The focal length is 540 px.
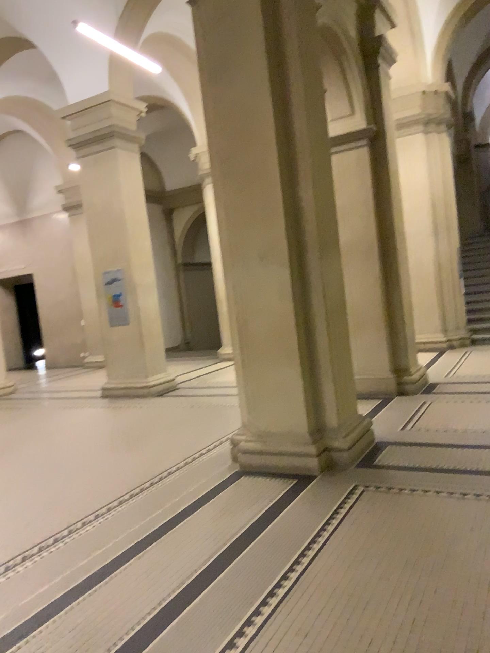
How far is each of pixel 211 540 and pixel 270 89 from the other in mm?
3286

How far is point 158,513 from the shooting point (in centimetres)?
378

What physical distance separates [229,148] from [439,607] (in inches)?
135

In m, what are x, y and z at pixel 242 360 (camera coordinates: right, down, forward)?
(-0.01, 0.34, 4.53)

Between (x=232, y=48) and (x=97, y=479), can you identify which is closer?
(x=232, y=48)

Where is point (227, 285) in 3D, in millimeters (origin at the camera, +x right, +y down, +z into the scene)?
(-139, -280, 4523)

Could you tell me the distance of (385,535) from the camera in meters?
3.06

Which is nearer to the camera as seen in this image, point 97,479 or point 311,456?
point 311,456

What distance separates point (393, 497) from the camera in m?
3.59

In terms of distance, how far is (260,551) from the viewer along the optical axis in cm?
304

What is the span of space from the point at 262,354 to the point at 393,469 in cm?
133

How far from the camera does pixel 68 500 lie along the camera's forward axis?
13.9 ft

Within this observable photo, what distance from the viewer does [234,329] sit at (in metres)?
4.55

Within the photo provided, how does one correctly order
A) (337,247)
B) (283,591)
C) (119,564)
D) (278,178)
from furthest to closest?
1. (337,247)
2. (278,178)
3. (119,564)
4. (283,591)

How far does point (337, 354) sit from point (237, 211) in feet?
4.65

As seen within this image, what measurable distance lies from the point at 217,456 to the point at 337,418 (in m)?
1.21

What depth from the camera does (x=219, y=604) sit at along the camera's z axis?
256 cm

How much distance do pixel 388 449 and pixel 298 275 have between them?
1675 mm

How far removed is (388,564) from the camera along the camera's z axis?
9.04 feet

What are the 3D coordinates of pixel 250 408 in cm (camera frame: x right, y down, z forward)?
(5, 74, 455)

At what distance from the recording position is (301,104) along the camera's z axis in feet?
14.2

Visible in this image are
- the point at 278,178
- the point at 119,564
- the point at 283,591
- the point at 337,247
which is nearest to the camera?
the point at 283,591

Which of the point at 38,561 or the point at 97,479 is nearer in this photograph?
the point at 38,561
